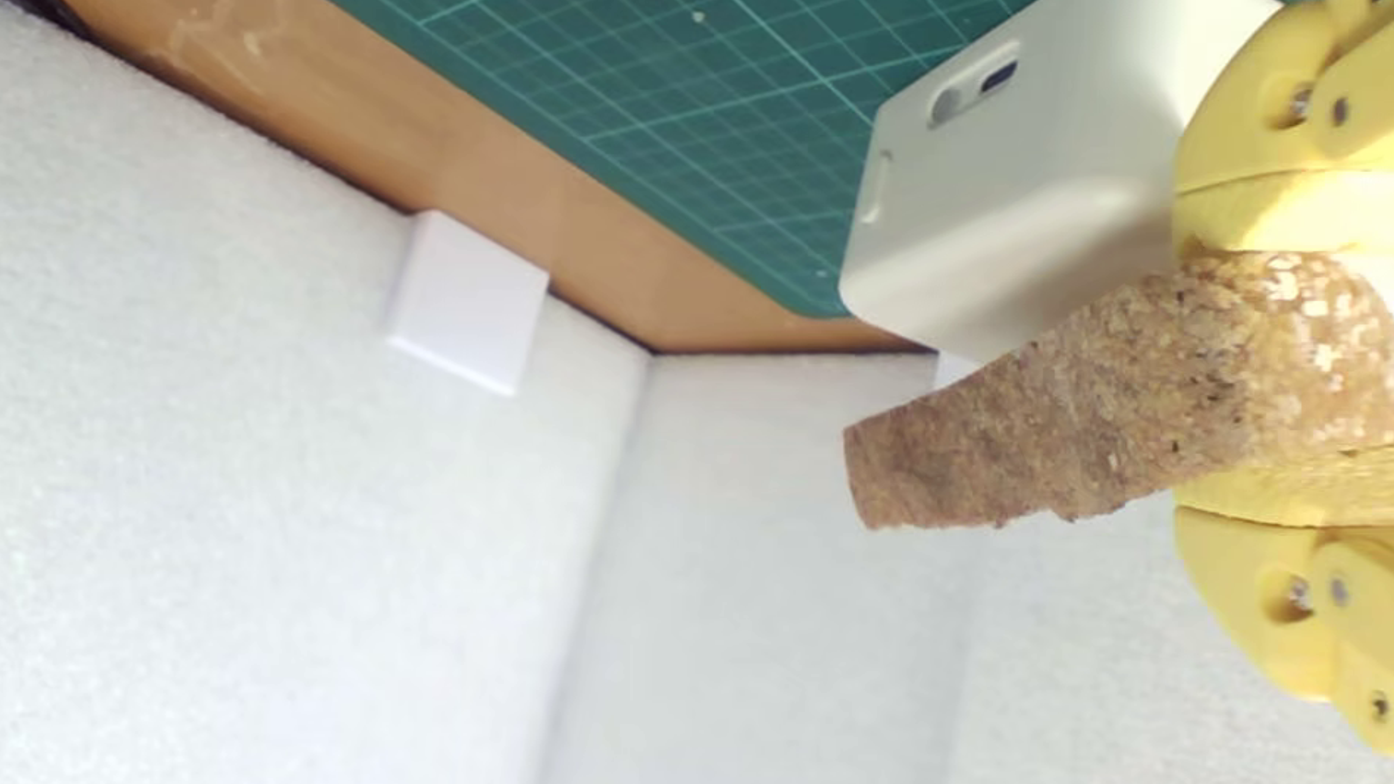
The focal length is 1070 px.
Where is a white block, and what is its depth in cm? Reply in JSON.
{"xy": [466, 301], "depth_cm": 50.5}
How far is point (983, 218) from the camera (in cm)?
24.7
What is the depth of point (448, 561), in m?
0.505
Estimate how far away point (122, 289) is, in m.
0.415
